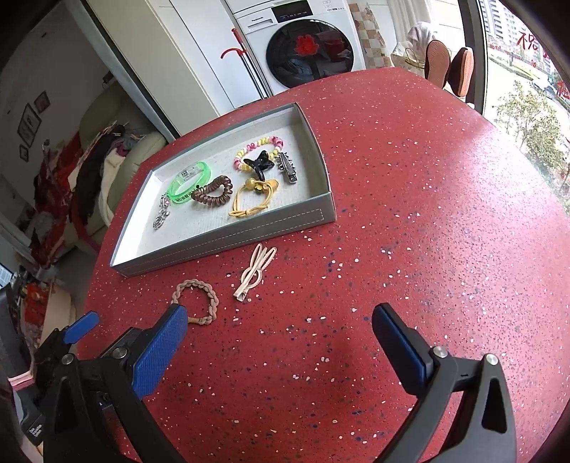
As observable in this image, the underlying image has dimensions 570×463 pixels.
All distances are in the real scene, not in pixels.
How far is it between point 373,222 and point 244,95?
136.0 cm

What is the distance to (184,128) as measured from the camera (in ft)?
3.29

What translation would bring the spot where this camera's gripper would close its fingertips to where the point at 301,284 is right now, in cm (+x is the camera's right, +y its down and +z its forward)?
(1.6, -0.4, 4.3)

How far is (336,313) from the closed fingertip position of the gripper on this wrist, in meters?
0.05

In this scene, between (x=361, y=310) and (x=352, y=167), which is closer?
(x=361, y=310)

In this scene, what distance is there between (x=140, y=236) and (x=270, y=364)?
284mm

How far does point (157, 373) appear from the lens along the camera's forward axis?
69 mm

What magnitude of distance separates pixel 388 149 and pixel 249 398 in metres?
0.28

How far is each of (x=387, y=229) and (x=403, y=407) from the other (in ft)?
0.46

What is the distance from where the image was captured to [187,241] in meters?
0.20

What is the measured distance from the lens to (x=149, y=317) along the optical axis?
211 mm

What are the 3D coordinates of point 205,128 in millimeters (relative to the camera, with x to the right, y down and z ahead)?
(-178, -278, 457)

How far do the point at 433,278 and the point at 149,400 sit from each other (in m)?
0.29

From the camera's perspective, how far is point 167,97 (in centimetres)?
82.4

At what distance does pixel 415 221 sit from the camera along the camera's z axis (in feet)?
0.53

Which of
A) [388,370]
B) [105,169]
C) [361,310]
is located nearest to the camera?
[388,370]

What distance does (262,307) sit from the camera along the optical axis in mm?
173

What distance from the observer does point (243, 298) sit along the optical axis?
182mm

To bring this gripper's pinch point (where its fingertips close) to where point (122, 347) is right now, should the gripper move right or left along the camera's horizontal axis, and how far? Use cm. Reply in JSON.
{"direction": "left", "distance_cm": 6.4}

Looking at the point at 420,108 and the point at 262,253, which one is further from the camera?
the point at 420,108

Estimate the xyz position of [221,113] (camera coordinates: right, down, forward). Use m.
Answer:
(-0.306, -0.695, 0.995)

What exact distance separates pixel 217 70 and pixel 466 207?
1.41m

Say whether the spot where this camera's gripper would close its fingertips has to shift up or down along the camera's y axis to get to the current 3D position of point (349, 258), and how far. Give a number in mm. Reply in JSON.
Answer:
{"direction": "up", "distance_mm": 25}

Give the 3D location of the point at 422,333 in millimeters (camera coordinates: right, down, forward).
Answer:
(98, 62, 117)

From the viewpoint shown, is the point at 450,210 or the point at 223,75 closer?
the point at 450,210

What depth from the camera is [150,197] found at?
340 millimetres

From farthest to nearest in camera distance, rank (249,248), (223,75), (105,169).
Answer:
1. (223,75)
2. (105,169)
3. (249,248)
